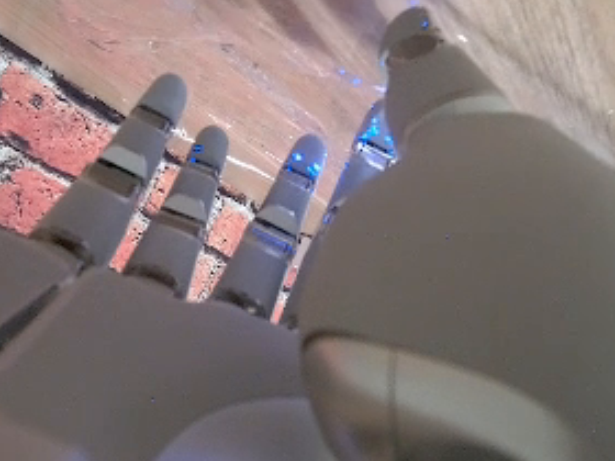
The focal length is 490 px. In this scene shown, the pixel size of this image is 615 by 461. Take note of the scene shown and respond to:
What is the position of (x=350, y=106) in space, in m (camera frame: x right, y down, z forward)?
(0.021, -0.058, 0.243)

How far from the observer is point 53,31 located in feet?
1.058

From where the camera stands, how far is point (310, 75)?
227 millimetres

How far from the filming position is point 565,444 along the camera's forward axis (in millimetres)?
47

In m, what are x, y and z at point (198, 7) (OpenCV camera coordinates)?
(-0.049, -0.092, 0.207)

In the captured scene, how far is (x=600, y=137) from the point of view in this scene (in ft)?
0.601

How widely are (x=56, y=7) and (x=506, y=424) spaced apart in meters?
0.319

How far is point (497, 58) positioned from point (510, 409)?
13.9 centimetres

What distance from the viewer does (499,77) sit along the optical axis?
0.171m

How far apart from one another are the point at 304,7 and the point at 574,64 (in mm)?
90

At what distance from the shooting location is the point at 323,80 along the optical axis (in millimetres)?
226

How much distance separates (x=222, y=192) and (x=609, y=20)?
513 mm

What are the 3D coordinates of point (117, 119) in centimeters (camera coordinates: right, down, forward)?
(-19.6, -10.5, 47.9)

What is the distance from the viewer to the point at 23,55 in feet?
1.307

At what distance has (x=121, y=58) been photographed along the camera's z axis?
1.035 ft

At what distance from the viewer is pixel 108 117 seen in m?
0.472
